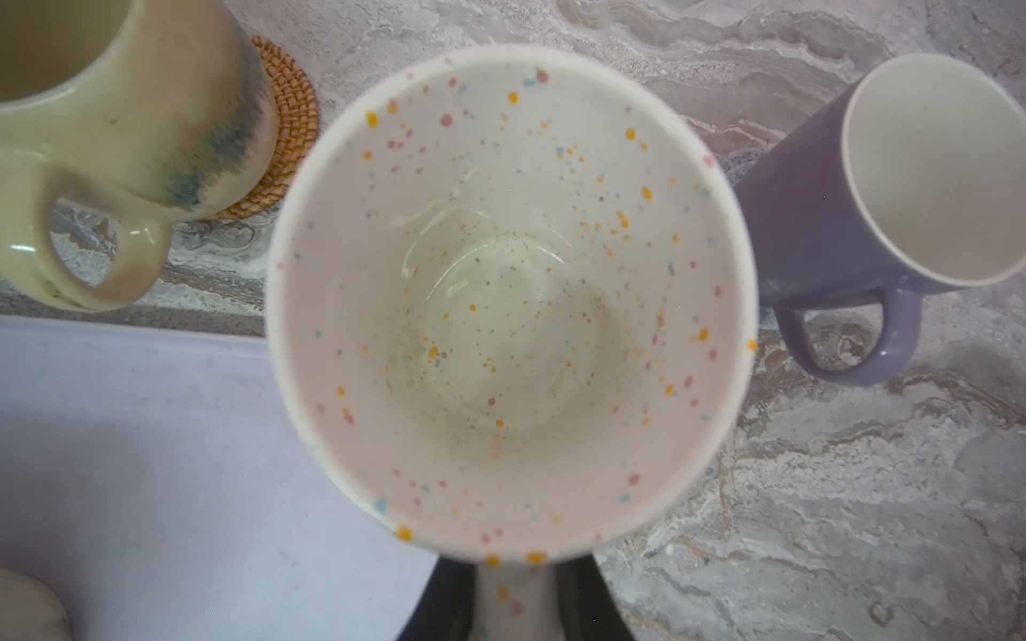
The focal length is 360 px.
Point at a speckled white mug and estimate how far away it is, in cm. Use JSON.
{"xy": [511, 279], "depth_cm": 14.7}
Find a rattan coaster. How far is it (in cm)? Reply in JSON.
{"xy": [294, 92], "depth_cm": 20.7}
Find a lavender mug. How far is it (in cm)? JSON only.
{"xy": [914, 137], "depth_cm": 16.4}
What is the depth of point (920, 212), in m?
0.172
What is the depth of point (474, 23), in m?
0.231
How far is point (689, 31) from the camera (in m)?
0.246
